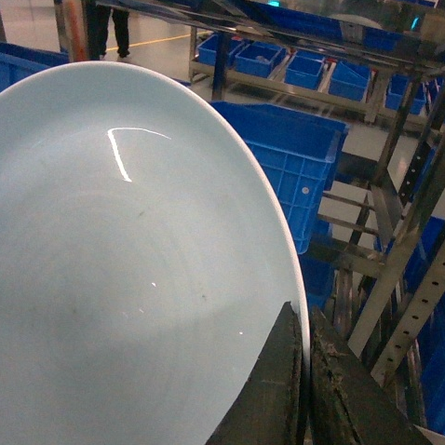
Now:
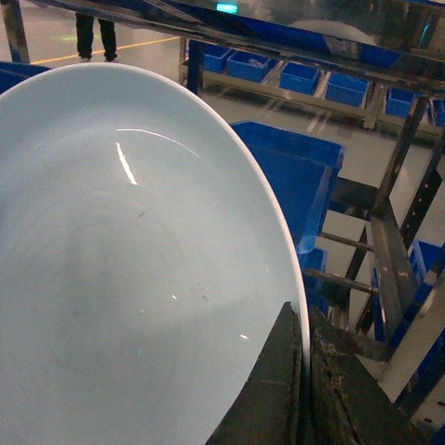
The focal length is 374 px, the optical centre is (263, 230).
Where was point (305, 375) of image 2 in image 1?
on the gripper
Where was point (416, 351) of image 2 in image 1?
[405, 249]
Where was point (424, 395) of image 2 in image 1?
[412, 294]
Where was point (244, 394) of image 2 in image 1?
on the gripper
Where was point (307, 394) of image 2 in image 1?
on the gripper
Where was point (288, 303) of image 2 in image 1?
on the gripper
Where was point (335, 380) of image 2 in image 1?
on the gripper
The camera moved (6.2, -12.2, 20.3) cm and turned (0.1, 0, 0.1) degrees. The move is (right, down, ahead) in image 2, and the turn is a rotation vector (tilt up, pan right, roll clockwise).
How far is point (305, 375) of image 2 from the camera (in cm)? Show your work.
In image 1: it moves with the camera, so can't triangulate
Depth by eye ≈ 8.4 cm
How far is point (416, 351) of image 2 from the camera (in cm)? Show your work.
In image 1: (405, 249)
Lens distortion: small
Corrected for the turn = (405, 249) rotated by (-0.1, 0, -0.1) degrees = (405, 249)
Parallax in y = 249 − 351 = -102 px
Pixels from centre = 249 − 230 = 19 px
Depth = (focal length × move down − pixels from centre × move ahead) ÷ parallax = (374 × (-12.2) − 19 × 20.3) ÷ (-102) = (-4562.8 − 385.7) ÷ (-102) = -4948.5 ÷ (-102) = 48.5 cm
